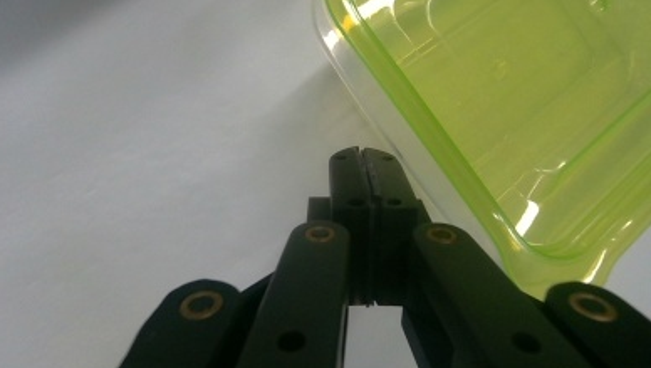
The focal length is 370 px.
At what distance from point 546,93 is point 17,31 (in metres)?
0.199

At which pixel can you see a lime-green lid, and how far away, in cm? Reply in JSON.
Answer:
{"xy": [517, 88], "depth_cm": 15.3}

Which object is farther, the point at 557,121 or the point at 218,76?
the point at 557,121

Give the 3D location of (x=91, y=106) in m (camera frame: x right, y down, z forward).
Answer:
(-0.076, -0.025, 0.121)

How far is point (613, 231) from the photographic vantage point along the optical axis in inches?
6.03

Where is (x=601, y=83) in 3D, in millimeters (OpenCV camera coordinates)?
(127, -46, 163)

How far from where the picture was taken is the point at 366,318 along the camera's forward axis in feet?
0.421

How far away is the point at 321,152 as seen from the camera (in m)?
0.133

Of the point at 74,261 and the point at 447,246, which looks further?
the point at 74,261

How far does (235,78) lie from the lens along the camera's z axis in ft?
0.430

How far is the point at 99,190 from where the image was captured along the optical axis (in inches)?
4.64

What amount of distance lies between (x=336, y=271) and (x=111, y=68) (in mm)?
108

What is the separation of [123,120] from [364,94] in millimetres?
84

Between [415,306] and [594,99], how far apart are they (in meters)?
0.148

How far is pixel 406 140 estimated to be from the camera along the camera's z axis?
13.5 cm

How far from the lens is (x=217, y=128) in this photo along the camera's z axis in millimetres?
127

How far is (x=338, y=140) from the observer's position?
135 millimetres

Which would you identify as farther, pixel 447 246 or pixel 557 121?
pixel 557 121
